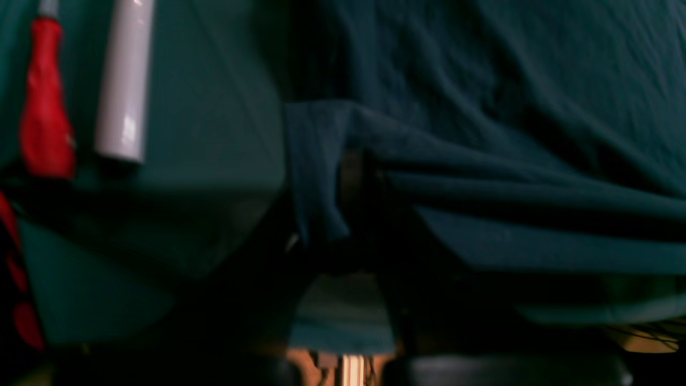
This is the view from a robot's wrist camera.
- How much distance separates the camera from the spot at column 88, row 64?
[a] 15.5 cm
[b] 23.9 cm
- a
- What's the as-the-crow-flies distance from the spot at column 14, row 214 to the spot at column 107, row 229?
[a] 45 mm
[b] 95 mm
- a
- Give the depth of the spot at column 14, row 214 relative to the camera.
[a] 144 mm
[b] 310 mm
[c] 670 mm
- a
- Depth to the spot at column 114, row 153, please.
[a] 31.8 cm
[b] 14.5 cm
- b
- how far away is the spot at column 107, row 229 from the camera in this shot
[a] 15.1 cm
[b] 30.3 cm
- a
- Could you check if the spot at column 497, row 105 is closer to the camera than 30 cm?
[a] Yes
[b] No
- a
